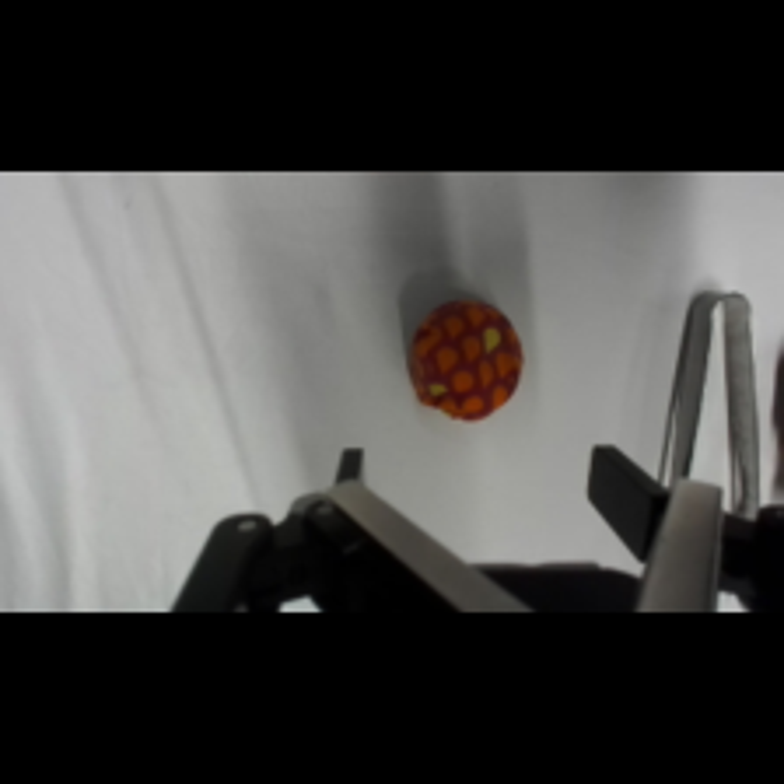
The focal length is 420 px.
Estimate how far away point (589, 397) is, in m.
0.275
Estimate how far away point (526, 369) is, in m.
0.269
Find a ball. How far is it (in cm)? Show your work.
Pixel: (467, 358)
Edges: (465, 299), (465, 418)
Size in the image = 418 - 299 = 119 px
Actual size: about 6.3 cm
Depth = focal length * actual size / size in the image = 420 * 6.3 / 119 = 22.2 cm
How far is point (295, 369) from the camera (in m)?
0.268
